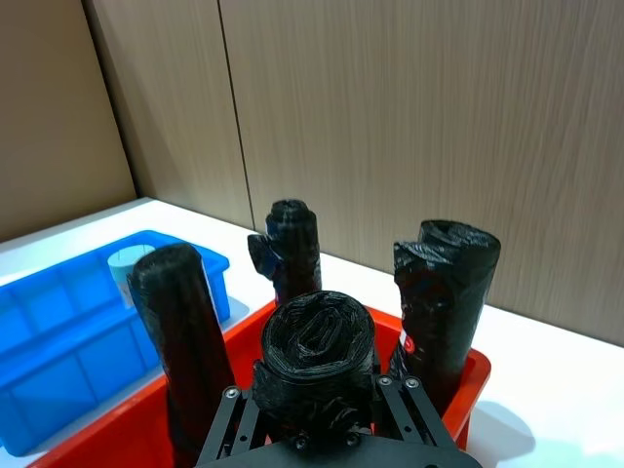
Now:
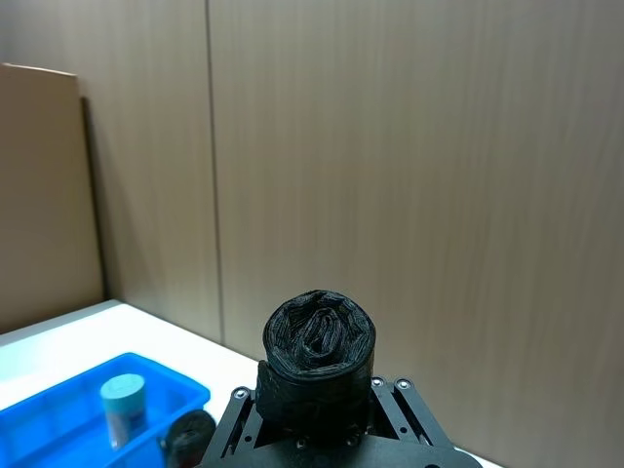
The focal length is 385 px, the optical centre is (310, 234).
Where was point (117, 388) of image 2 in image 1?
[126, 257]
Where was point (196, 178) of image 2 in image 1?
[203, 35]
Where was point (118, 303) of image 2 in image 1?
[150, 200]
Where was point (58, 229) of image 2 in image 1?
[76, 123]
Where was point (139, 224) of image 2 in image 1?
[156, 109]
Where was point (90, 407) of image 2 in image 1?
[107, 284]
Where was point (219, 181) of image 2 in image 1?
[229, 31]
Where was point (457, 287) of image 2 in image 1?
[537, 103]
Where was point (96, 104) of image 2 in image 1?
out of view
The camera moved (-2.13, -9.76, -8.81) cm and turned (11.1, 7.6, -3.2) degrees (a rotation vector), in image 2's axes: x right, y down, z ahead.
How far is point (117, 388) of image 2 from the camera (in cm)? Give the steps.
Same point in image 1: (126, 257)
Lens distortion: small
With the camera's turn undone = (126, 257) rotated by (-11.1, -7.6, 3.2) degrees = (48, 326)
Shift in x = 48 - 117 = -69 px
Pixels from centre = 48 - 310 = -262 px
Depth = (focal length × move right - pixels from centre × move ahead) / shift = (385 × (-2.13) - (-262) × (-8.81)) / (-69) = (-820.05 - 2308.22) / (-69) = -3128.27 / (-69) = 45.3 cm
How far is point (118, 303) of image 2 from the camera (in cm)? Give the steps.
Same point in image 1: (150, 200)
Lens distortion: small
With the camera's turn undone = (150, 200) rotated by (-11.1, -7.6, 3.2) degrees = (86, 264)
Shift in y = 264 - 303 = -39 px
Pixels from centre = 264 - 234 = 30 px
Depth = (focal length × move down - pixels from centre × move ahead) / shift = (385 × (-9.76) - 30 × (-8.81)) / (-39) = (-3757.6 - (-264.3)) / (-39) = -3493.3 / (-39) = 89.6 cm
